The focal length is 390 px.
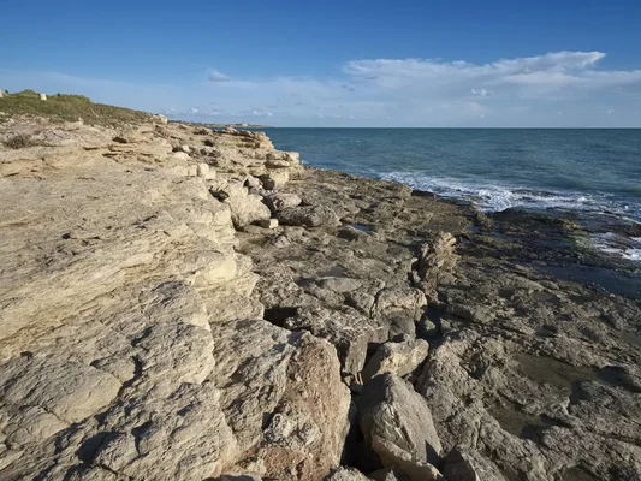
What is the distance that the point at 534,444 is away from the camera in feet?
21.1

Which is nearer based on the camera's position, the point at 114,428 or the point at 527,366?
the point at 114,428

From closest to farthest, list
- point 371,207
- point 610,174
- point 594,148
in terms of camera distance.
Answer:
point 371,207
point 610,174
point 594,148

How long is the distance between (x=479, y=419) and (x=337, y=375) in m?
2.92

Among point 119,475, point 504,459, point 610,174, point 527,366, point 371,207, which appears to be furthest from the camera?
point 610,174

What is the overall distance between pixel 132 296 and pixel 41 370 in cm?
173

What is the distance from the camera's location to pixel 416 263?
13468 millimetres

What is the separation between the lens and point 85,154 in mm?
11240

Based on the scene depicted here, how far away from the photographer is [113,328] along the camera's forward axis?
18.1 feet

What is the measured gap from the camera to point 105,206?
8.43m

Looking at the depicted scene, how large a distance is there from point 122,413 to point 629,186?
124 ft

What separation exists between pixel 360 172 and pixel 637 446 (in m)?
34.5

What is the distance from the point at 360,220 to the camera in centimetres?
1791

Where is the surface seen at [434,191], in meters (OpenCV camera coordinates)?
(8.43, -3.58, 28.30)

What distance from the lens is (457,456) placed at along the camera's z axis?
5.31 metres

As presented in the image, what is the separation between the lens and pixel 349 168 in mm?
42211

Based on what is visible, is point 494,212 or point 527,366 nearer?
point 527,366

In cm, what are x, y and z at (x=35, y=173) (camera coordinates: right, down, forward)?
(-703, -165, 976)

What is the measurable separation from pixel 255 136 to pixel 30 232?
75.3 feet

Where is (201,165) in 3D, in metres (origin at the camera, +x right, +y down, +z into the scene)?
(-4.64, -2.93, 15.25)

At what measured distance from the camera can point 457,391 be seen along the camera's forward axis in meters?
7.47

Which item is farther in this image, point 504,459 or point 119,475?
point 504,459

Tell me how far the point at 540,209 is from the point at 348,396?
70.7ft
